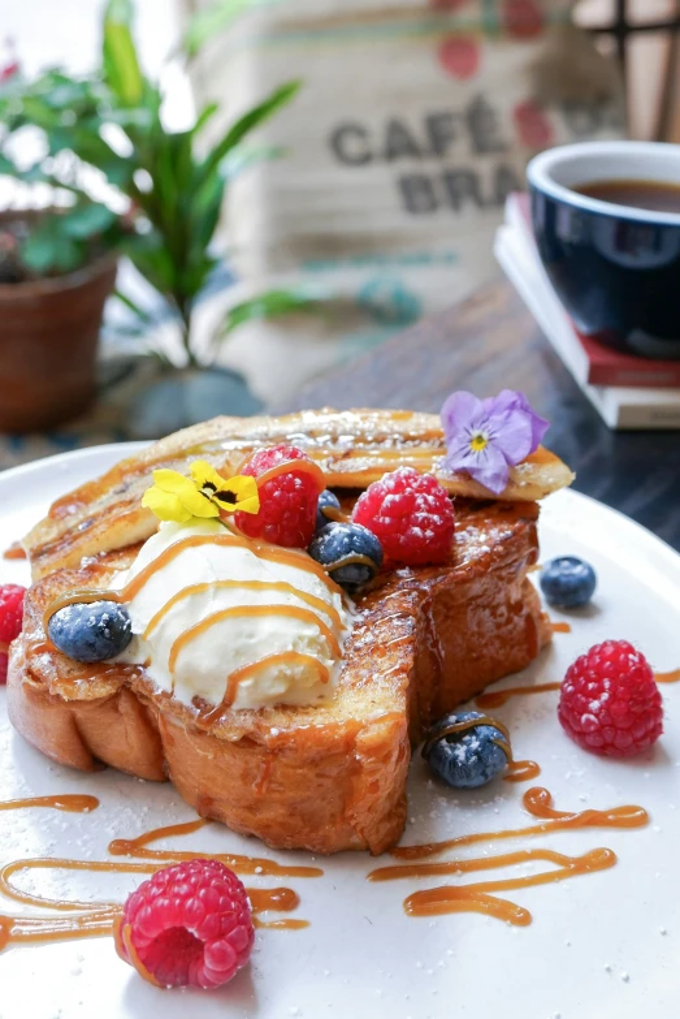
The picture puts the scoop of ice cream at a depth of 284 mm.
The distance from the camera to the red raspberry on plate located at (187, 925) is 259 mm.
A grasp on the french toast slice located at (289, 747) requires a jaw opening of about 102 mm.
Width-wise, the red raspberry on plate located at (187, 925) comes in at 24 mm.
